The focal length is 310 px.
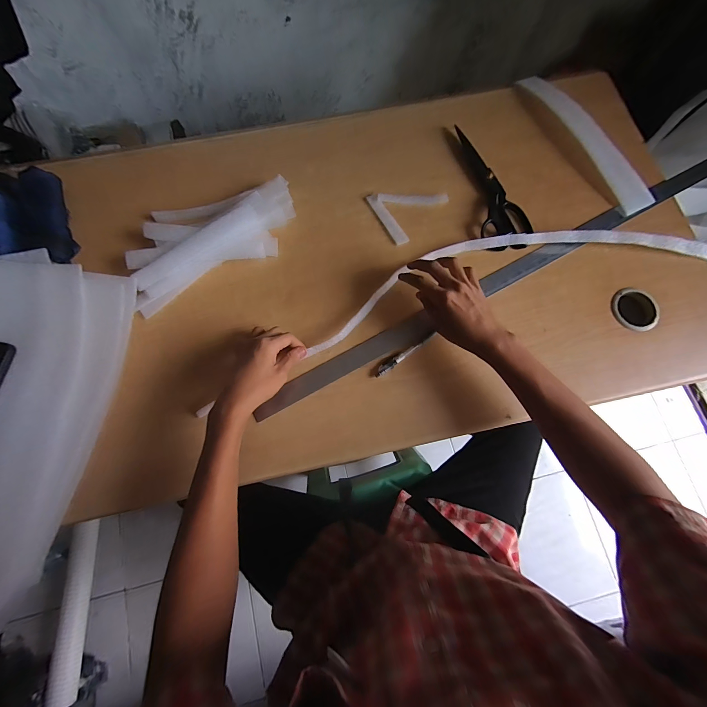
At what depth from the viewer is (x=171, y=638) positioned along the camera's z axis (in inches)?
10.60

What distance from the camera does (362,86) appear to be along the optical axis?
1.05 meters

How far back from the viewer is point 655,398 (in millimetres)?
1207

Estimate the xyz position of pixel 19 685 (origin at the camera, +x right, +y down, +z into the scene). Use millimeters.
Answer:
(-965, 959, 894)

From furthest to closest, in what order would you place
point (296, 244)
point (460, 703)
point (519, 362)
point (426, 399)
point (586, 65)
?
1. point (586, 65)
2. point (296, 244)
3. point (426, 399)
4. point (519, 362)
5. point (460, 703)

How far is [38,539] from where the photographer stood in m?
0.35

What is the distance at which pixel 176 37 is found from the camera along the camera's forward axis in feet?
2.74

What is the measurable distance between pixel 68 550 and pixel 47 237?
1.04m

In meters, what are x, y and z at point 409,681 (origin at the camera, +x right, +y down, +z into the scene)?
(0.038, 0.224, 0.211)

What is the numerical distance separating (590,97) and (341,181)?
0.50m

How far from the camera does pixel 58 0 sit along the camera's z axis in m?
0.73

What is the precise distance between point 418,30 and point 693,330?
113.0 cm

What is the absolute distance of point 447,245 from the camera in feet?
1.62

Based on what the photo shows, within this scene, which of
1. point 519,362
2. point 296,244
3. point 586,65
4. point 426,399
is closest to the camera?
point 519,362

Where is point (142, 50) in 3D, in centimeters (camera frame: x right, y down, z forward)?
(-58.1, -83.1, 84.9)

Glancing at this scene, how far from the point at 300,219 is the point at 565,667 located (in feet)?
1.81

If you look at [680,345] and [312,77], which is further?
[312,77]

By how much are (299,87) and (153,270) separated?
38.15 inches

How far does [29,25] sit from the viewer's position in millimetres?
753

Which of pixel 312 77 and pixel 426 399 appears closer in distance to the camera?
pixel 426 399

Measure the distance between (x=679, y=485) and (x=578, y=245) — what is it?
1.33 meters

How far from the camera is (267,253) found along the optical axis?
1.552 ft
